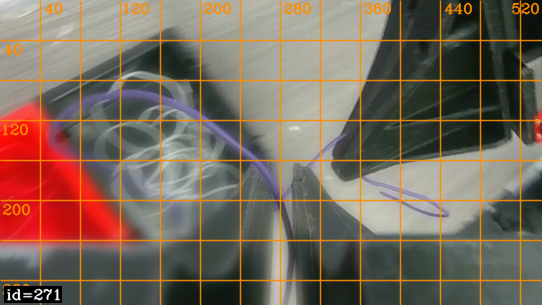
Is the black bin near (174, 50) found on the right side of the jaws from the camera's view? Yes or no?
no
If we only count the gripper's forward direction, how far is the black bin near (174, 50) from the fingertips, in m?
around 0.195 m
